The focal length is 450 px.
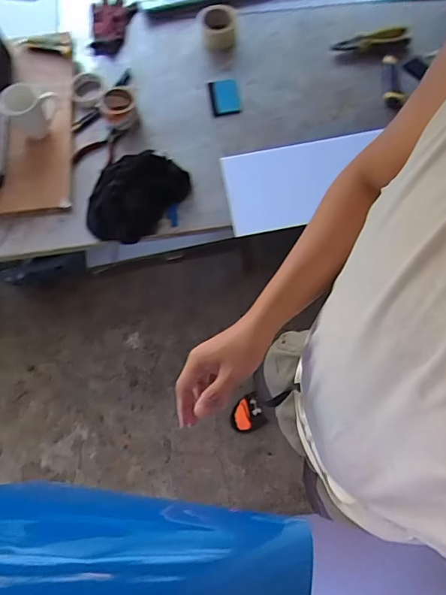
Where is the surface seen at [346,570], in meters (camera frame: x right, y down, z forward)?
(0.289, 0.639, 1.052)

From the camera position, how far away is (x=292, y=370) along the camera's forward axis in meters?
0.75

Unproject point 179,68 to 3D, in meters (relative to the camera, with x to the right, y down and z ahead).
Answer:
(-0.110, -0.575, 1.130)

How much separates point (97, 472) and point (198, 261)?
83.8cm

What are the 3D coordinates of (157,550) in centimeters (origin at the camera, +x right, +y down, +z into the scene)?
(-3.4, 13.3, 23.6)

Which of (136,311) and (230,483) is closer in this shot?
(230,483)

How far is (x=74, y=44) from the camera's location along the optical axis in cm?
116.0

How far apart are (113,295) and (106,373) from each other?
302 mm

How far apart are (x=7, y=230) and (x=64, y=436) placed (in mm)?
841

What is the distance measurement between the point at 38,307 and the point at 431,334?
1669 mm

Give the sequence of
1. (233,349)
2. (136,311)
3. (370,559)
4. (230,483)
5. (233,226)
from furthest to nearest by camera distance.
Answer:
(136,311)
(230,483)
(370,559)
(233,226)
(233,349)

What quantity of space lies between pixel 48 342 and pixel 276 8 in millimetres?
1379

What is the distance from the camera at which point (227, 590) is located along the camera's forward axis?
22.5cm

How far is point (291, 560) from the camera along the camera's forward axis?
0.801 ft

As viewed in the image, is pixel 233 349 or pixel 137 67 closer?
pixel 233 349

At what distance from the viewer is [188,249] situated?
1.77m

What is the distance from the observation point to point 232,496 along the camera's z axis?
58.49 inches

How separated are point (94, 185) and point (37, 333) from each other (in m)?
0.94

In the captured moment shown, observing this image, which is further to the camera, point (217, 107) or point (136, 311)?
point (136, 311)

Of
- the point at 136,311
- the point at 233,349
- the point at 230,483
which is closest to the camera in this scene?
the point at 233,349

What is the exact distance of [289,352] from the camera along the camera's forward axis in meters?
0.78

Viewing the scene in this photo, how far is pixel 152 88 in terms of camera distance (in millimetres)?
1083

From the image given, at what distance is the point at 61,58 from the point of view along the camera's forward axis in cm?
113.1
